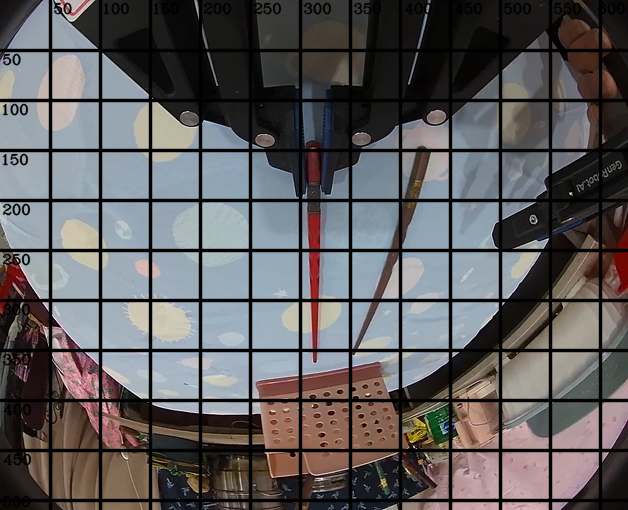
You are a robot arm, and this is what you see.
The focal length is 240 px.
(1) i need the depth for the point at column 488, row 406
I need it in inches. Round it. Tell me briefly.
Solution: The point at column 488, row 406 sits about 21 inches away.
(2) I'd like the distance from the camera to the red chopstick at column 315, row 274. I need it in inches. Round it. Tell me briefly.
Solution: Close to 7 inches.
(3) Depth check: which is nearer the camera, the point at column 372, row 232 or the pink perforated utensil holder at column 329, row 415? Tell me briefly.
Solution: I'd say the point at column 372, row 232.
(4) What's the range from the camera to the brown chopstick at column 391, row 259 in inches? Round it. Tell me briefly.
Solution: Its depth is about 7 inches.
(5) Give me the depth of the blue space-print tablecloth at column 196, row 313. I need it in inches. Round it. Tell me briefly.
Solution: About 7 inches from the camera.
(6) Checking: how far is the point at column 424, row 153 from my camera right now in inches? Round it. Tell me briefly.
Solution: 5 inches.
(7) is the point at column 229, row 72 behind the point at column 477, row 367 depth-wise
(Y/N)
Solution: N
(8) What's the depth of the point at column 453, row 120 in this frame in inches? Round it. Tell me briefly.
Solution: I'd say 5 inches.
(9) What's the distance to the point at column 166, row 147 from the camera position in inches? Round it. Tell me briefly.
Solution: Depth: 4 inches.
